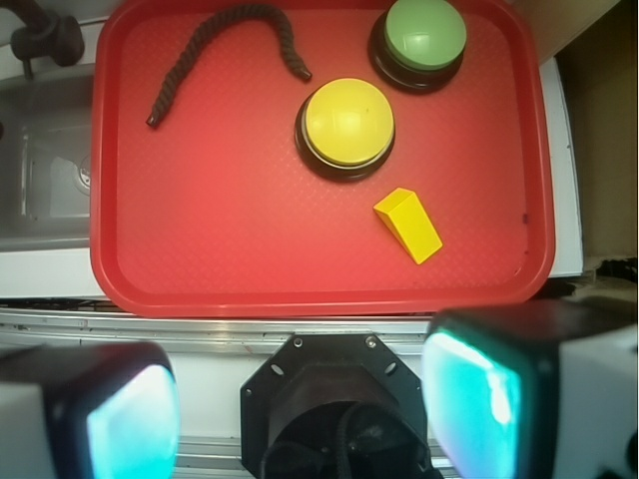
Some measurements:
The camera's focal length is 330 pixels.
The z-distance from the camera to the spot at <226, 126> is 29.4 centimeters.
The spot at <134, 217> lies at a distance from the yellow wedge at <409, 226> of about 24.3 centimeters.
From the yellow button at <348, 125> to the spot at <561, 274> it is 24.0 centimeters.
